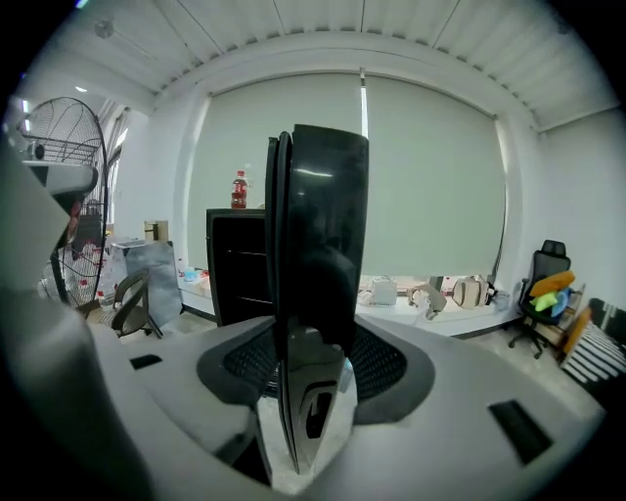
Q1. Say the depth of the spot at pixel x=410, y=177.
A1. 103.6 centimeters.

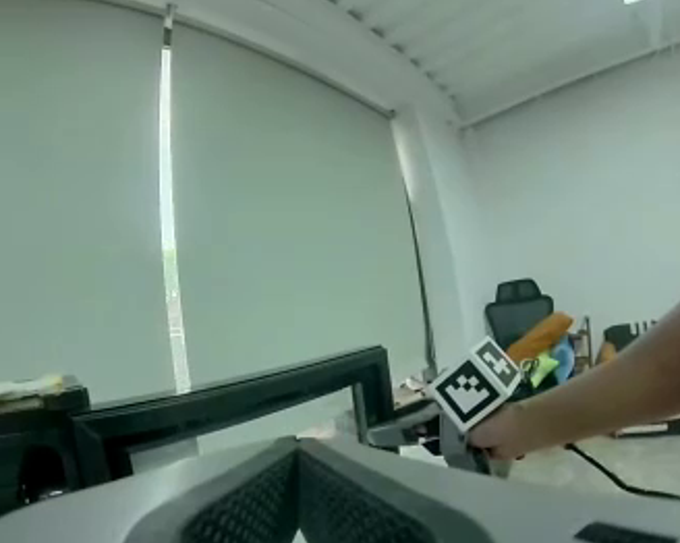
Q2. Say the depth of the spot at pixel x=202, y=376.
A2. 96.7 centimeters.

